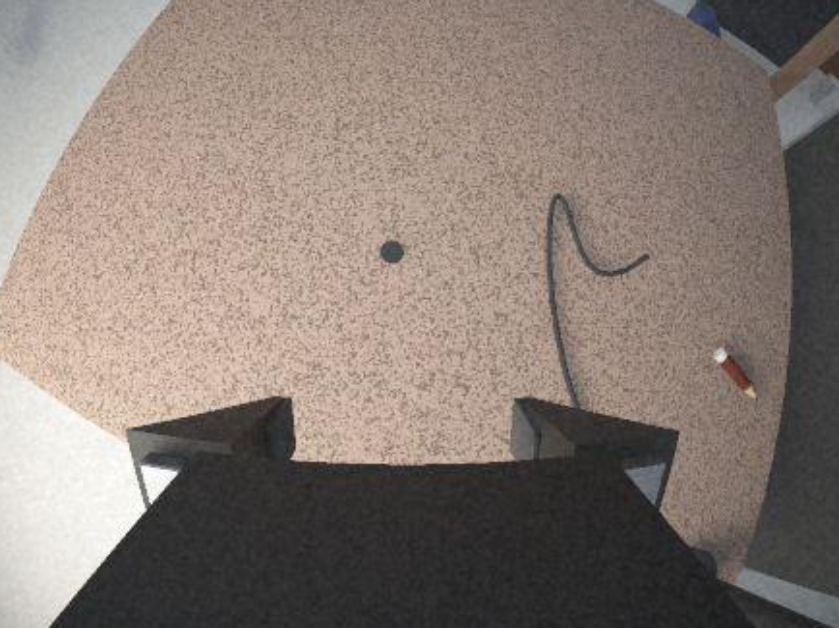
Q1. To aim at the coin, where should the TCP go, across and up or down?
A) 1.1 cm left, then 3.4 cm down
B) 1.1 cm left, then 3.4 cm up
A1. B) 1.1 cm left, then 3.4 cm up

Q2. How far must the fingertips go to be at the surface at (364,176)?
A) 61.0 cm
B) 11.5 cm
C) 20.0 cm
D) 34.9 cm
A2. D) 34.9 cm

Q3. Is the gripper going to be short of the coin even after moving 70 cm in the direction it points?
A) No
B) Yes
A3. A) No

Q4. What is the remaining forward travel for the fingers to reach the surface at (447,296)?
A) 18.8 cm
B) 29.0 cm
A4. B) 29.0 cm

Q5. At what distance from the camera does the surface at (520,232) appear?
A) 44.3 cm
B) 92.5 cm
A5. A) 44.3 cm

